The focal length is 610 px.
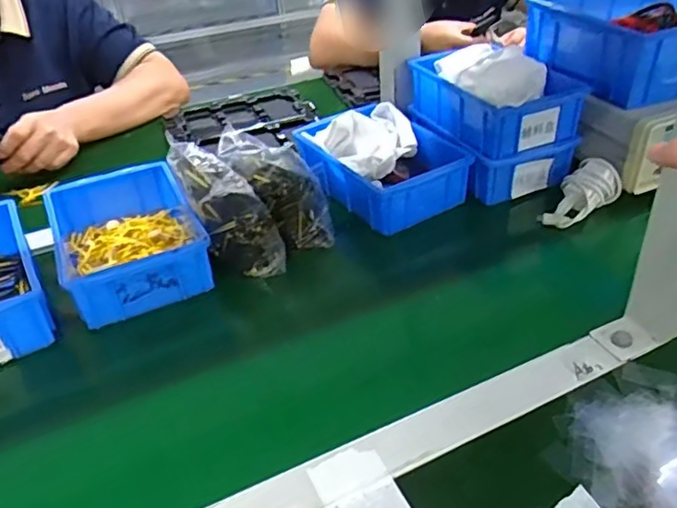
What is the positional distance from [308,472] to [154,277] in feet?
0.842

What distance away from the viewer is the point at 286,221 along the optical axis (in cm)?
67.3

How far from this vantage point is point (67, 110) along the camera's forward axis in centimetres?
91.0

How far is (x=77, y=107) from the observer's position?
3.060 ft

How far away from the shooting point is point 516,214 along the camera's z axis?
2.524 feet

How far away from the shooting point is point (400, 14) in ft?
2.512

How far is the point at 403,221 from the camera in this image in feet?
2.224

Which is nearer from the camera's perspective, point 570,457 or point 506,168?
point 570,457

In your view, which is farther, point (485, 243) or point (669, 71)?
point (485, 243)

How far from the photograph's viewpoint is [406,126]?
0.777 meters

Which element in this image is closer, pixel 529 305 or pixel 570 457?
pixel 570 457

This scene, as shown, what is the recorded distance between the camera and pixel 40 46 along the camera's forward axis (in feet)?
3.399

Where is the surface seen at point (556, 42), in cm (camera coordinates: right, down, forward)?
(28.2, -27.4, 77.6)

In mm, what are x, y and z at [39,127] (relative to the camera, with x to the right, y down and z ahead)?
(-399, -169, 843)

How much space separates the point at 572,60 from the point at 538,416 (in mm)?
527

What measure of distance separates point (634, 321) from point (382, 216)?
27.9 cm

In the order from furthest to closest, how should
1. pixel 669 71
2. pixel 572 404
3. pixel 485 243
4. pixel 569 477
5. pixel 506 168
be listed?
pixel 485 243
pixel 506 168
pixel 669 71
pixel 572 404
pixel 569 477

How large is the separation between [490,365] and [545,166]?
0.330 metres

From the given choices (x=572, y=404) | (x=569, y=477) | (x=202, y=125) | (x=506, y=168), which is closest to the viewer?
(x=569, y=477)

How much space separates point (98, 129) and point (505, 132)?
24.60 inches

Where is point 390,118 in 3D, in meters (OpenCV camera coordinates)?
(0.068, -0.176, 0.795)

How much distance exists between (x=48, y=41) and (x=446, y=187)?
743 millimetres

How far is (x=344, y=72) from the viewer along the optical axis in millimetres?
1131
